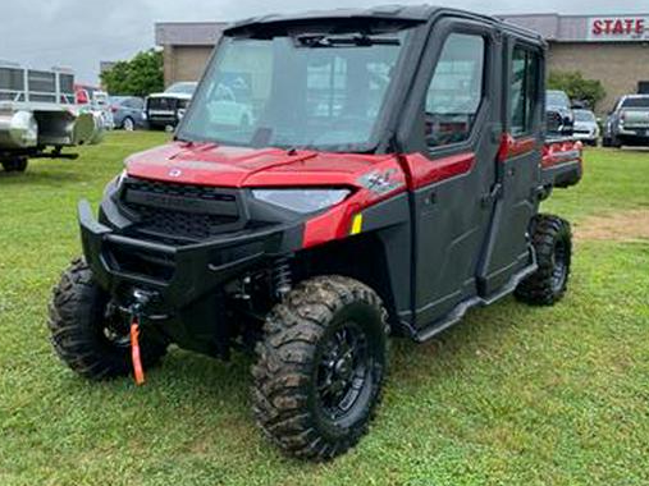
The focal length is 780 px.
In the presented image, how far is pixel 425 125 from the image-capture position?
387cm

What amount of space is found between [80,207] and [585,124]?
21275mm

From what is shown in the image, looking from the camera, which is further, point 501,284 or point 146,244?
point 501,284

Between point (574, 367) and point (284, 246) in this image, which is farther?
point (574, 367)

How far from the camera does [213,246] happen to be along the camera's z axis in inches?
125

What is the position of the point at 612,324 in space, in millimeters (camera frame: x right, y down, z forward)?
(2038, 575, 5456)

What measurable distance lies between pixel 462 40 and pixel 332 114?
2.84ft

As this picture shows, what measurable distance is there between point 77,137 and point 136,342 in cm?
974

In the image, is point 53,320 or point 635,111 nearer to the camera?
point 53,320

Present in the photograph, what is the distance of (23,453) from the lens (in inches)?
139

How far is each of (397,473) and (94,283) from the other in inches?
72.0

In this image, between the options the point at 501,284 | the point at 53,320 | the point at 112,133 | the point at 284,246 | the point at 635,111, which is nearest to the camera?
the point at 284,246

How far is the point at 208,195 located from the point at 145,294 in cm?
52

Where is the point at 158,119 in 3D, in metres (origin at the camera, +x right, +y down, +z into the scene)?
(-5.54, -4.11, 26.20)

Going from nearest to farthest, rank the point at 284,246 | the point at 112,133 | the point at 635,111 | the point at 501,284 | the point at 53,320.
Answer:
the point at 284,246 < the point at 53,320 < the point at 501,284 < the point at 635,111 < the point at 112,133

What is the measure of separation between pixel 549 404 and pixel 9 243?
228 inches

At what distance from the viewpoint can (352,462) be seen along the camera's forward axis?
3.44 m

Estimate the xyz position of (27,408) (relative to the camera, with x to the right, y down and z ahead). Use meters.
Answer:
(-1.49, 0.83, 3.97)

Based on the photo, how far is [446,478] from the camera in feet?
10.8

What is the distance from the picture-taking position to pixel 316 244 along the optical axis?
3335 millimetres

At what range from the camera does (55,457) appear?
3491 millimetres

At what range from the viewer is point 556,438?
12.0 feet

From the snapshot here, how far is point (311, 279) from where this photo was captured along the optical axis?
140 inches
